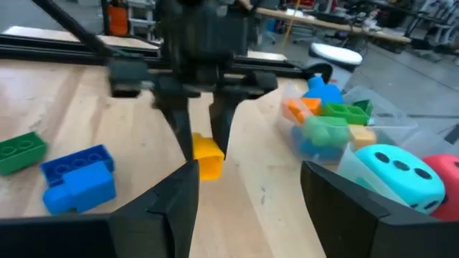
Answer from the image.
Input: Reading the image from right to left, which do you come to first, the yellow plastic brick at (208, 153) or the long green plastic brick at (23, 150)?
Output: the yellow plastic brick
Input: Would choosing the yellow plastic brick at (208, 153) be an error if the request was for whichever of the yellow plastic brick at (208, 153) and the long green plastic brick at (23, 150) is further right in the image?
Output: no
